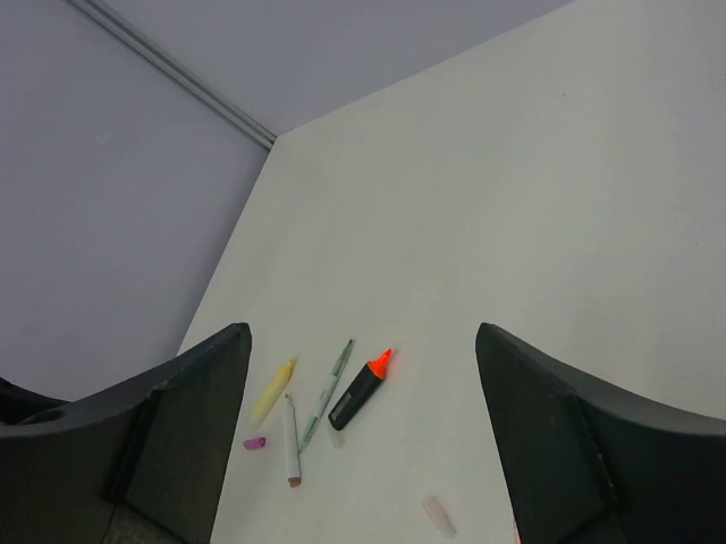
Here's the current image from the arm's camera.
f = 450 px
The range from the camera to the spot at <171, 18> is 73 cm.
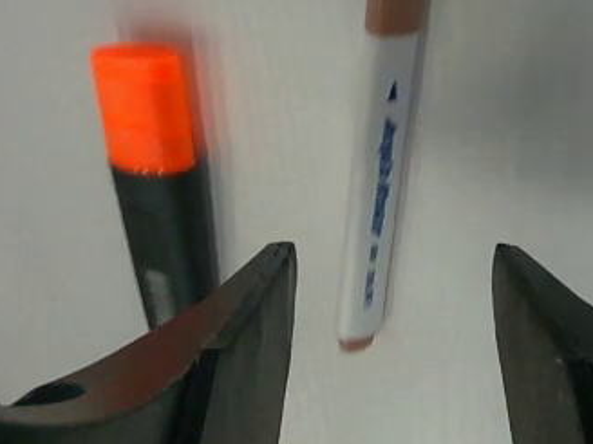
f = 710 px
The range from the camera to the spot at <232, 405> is 10 cm.
